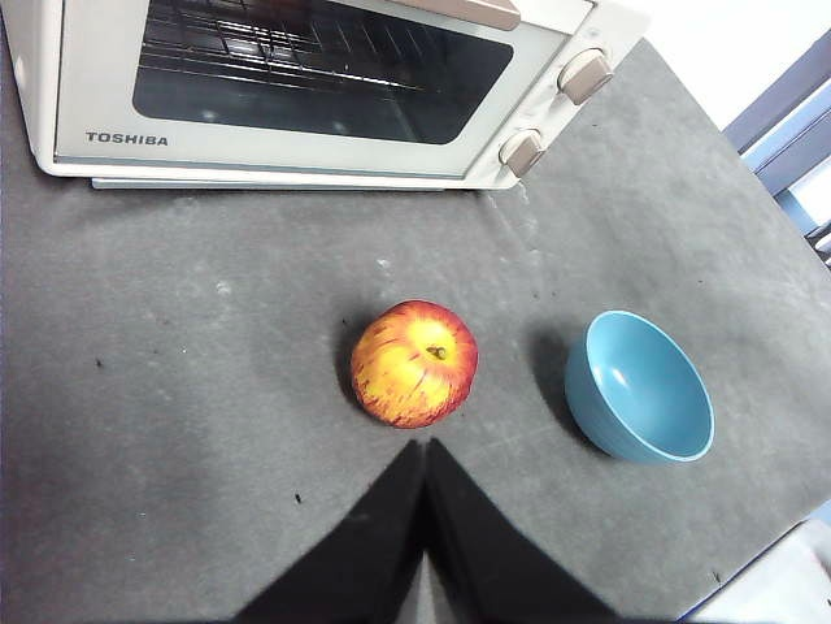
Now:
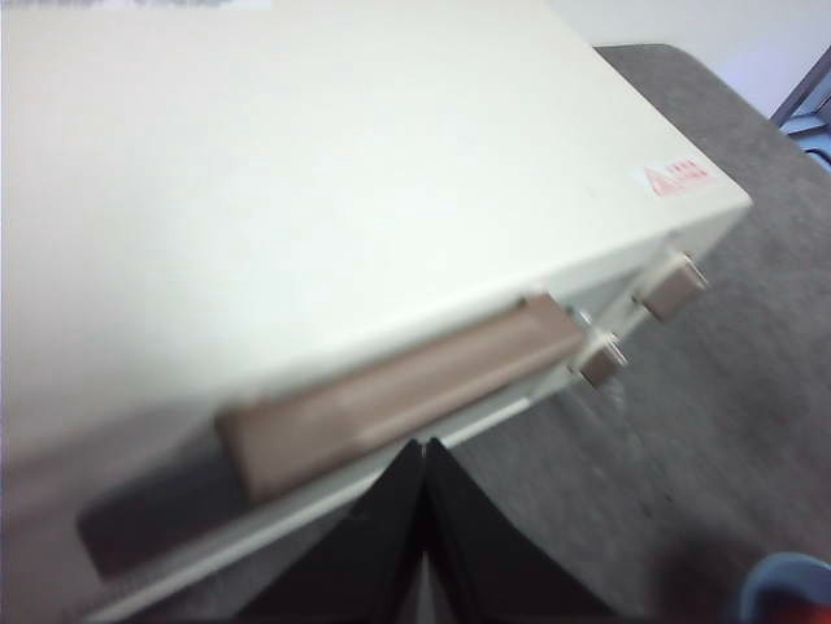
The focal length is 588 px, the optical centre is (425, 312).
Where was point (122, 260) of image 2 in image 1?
out of view
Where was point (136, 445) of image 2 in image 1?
out of view
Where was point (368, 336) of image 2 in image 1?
out of view
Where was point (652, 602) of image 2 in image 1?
[525, 344]
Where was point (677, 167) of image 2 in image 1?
out of view
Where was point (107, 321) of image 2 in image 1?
out of view
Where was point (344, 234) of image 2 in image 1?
out of view
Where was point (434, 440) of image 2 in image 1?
on the gripper
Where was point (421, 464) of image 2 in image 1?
on the gripper
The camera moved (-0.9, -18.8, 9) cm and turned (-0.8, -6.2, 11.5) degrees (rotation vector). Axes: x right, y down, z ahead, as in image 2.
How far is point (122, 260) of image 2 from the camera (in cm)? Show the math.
Match in image 1: out of view, so can't triangulate
Depth ≈ 17.4 cm
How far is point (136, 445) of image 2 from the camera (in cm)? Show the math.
Match in image 1: out of view, so can't triangulate
Depth ≈ 16.1 cm
